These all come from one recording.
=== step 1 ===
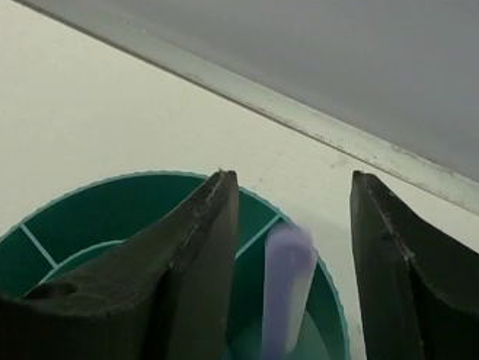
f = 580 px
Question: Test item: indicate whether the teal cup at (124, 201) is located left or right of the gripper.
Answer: Left.

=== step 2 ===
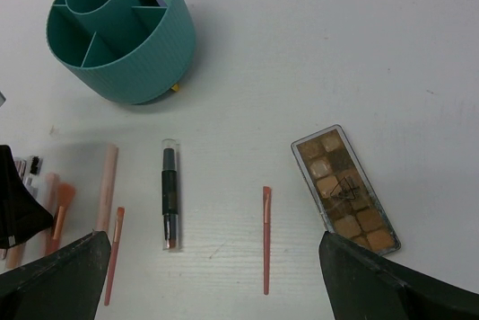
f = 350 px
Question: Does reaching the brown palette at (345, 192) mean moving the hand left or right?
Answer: Right.

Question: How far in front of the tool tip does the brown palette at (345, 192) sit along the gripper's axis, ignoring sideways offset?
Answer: 13.2 cm.

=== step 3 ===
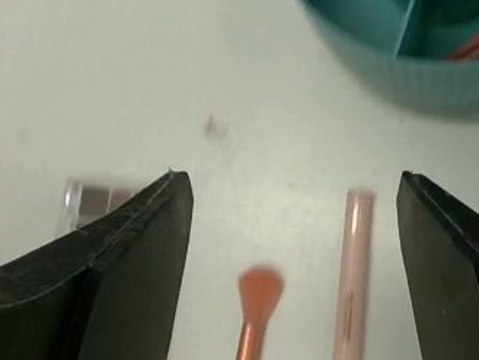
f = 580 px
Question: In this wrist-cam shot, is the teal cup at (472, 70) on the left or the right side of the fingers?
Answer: Right.

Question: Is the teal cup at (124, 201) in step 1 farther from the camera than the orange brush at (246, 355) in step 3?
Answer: No.

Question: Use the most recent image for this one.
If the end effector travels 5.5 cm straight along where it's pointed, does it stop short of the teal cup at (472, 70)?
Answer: Yes.

